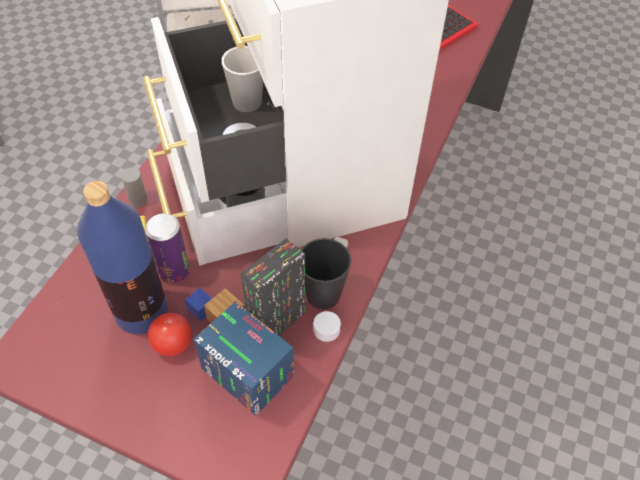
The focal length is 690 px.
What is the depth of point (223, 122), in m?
1.168
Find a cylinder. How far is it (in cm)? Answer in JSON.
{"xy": [134, 187], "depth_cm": 123.3}
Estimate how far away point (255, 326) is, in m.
1.023
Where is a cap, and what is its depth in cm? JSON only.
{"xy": [326, 326], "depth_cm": 111.3}
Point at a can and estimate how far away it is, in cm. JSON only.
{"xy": [168, 248], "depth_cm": 109.5}
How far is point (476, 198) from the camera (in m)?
2.430
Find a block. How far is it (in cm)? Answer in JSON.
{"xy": [198, 303], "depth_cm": 112.3}
